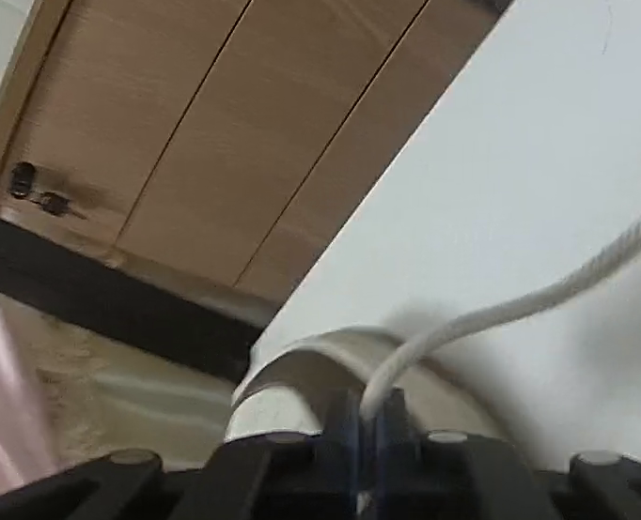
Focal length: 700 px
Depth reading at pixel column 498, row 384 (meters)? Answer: 0.222 meters
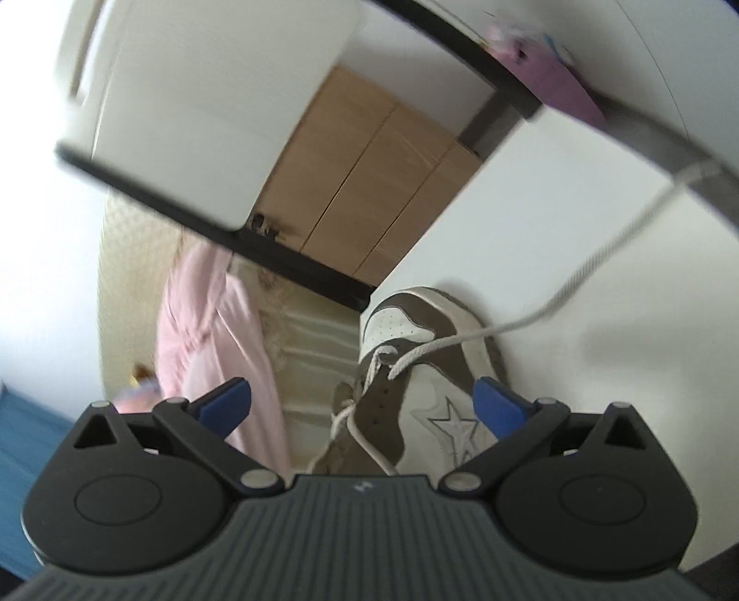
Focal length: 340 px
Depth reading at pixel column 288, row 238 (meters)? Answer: 0.750 meters
